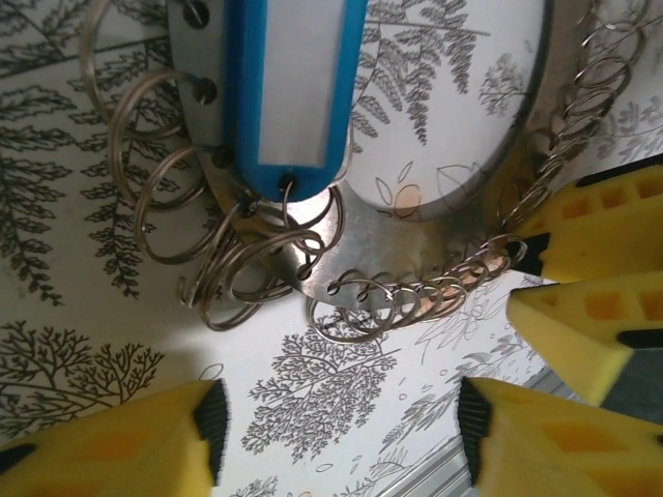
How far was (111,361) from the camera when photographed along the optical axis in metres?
0.08

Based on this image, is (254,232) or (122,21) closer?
(122,21)

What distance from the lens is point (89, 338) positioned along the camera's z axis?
0.251 ft

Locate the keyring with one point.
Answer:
(364,247)

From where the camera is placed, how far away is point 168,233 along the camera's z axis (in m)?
0.08

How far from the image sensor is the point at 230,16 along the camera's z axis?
0.209ft

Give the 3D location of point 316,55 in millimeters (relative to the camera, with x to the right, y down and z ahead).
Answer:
(-3, -33, 67)

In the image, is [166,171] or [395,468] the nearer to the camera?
[166,171]

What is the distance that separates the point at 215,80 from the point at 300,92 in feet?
0.05

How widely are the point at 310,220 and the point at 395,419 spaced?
4.28 inches

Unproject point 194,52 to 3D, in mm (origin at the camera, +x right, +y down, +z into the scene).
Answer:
(-24, -33, 67)

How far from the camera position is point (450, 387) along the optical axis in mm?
186

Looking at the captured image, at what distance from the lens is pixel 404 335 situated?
5.68 inches

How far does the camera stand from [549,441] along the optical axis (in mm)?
63

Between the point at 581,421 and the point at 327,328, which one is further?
the point at 327,328

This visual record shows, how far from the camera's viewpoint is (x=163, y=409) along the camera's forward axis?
0.08 m

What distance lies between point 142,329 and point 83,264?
19 millimetres

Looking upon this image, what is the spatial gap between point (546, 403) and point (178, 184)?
0.264 ft
